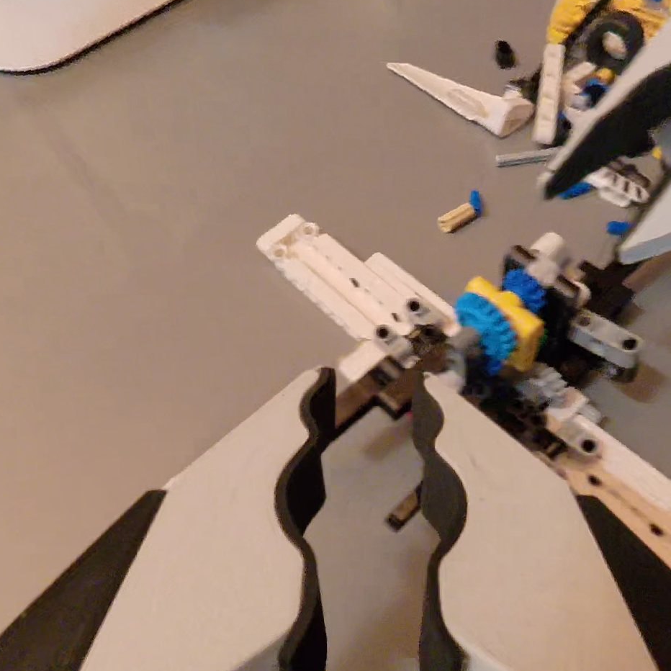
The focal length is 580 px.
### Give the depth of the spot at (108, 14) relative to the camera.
In camera coordinates, the spot at (108, 14) has a depth of 39.6cm.

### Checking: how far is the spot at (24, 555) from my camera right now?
Seen from the camera, the spot at (24, 555) lies at a depth of 18.3cm.

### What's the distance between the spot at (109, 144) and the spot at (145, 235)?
The 3D distance between the spot at (109, 144) and the spot at (145, 235) comes to 7.1cm.

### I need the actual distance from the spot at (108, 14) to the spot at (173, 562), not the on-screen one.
The distance separating the spot at (108, 14) and the spot at (173, 562) is roughly 39.6cm.

